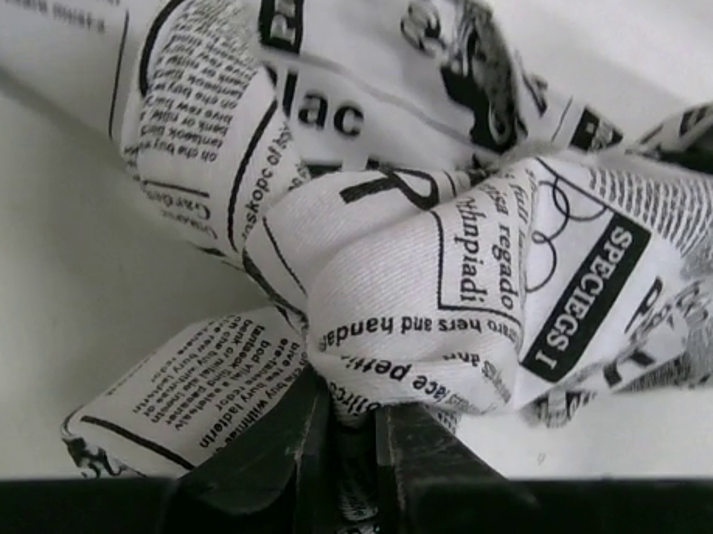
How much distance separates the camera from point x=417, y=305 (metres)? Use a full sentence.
From where the picture was taken, point x=417, y=305 is about 0.126 metres away.
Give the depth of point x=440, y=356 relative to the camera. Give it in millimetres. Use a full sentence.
Looking through the camera, point x=440, y=356 is about 124 millimetres away.
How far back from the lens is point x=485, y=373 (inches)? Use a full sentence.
Point x=485, y=373 sits 5.0 inches from the camera.
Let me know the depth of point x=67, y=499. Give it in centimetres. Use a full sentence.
Relative to the camera, point x=67, y=499 sits at a depth of 3.3 centimetres.
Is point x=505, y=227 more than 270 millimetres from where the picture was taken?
Nope.
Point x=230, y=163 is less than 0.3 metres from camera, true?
Yep.
